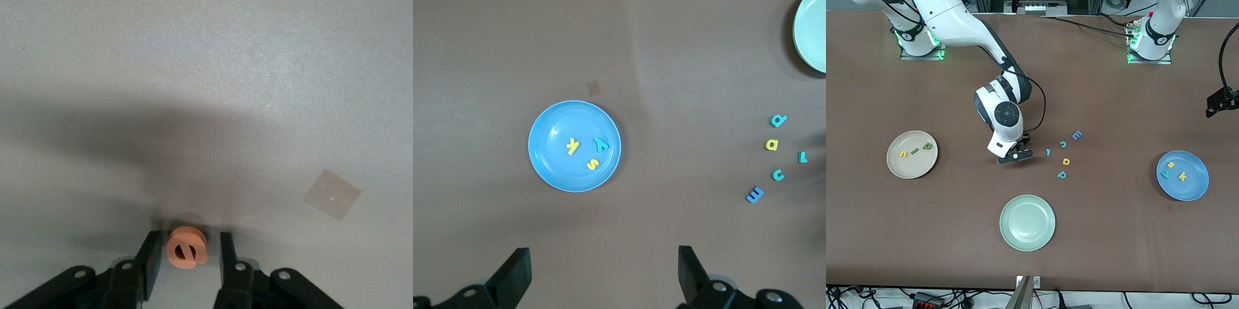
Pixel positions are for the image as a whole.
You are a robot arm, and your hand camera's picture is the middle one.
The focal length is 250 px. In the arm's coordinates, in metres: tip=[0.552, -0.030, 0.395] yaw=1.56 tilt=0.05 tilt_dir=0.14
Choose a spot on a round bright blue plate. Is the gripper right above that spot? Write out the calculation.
Round bright blue plate: at (575, 146)
Spot straight below the gripper: (615, 162)
Error right in the picture: about -0.086 m
Error up in the picture: about 0.036 m
Picture right, in the arm's axes = (cos(yaw), sin(yaw)) = (cos(1.56), sin(1.56)) = (0.011, 1.000)
Picture up, in the arm's axes = (-sin(yaw), cos(yaw)) = (-1.000, 0.011)
Move = error right * picture right + error up * picture up = -0.086 * (0.011, 1.000) + 0.036 * (-1.000, 0.011) = (-0.037, -0.086) m
Goal = tip + move = (0.552, -0.030) + (-0.037, -0.086) = (0.515, -0.116) m
Distance to move = sqrt((-0.037)^2 + (-0.086)^2) = 0.094 m
Lined up (within 0.02 m)? 0.094 >= 0.02, so no
